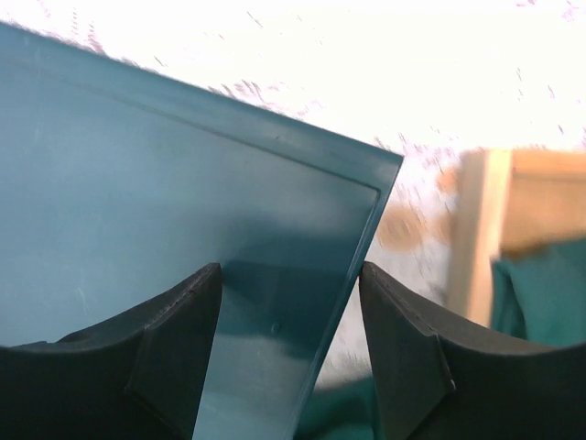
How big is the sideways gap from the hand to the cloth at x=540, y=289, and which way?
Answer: right: 15.2 cm
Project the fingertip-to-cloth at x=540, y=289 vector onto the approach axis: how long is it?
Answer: 2.8 cm
